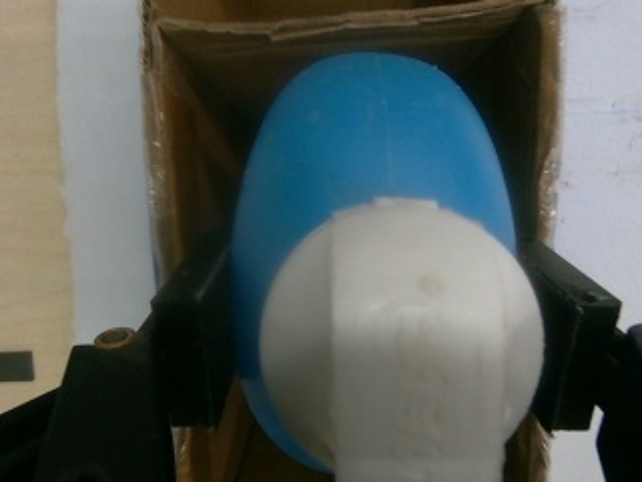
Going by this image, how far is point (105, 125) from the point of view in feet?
0.90

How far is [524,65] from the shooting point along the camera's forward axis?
0.365 feet

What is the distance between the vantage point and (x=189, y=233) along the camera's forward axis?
0.10m

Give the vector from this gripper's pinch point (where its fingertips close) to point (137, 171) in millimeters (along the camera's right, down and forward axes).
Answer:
(-126, -51, 162)

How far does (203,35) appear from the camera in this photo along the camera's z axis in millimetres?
107

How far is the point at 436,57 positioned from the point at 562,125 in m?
0.18

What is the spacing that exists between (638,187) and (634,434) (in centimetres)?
25.7

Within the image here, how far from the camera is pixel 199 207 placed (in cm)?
12.4

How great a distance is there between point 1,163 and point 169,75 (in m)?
0.25

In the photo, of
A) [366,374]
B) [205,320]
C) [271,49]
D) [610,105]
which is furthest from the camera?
[610,105]

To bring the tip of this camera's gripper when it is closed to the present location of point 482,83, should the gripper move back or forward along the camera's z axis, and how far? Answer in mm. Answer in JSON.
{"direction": "forward", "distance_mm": 22}

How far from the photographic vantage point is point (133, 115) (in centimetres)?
27.3

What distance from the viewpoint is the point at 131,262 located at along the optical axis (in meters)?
0.28

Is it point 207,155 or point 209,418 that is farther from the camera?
point 207,155

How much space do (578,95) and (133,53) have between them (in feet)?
0.90

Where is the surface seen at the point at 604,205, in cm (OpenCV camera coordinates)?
(17.6, -2.2, 26.7)

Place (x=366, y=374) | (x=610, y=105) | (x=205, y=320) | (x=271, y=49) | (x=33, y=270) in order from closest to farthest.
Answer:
(x=366, y=374)
(x=205, y=320)
(x=271, y=49)
(x=610, y=105)
(x=33, y=270)

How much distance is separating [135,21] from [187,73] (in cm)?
18.9

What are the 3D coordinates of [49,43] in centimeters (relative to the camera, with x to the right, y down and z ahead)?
(-17.7, -12.9, 28.1)

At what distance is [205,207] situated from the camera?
0.13 m

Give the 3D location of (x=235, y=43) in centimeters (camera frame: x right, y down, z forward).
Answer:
(-2.2, -5.1, 11.2)

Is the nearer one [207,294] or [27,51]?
[207,294]

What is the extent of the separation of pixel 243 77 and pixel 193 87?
1.7 centimetres

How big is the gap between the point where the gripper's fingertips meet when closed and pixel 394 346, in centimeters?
6.0

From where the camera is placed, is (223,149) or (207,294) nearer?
(207,294)

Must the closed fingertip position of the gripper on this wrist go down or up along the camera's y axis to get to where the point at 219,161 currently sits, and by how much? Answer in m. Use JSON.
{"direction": "up", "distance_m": 0.035}

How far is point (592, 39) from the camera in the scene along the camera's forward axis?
0.26 m
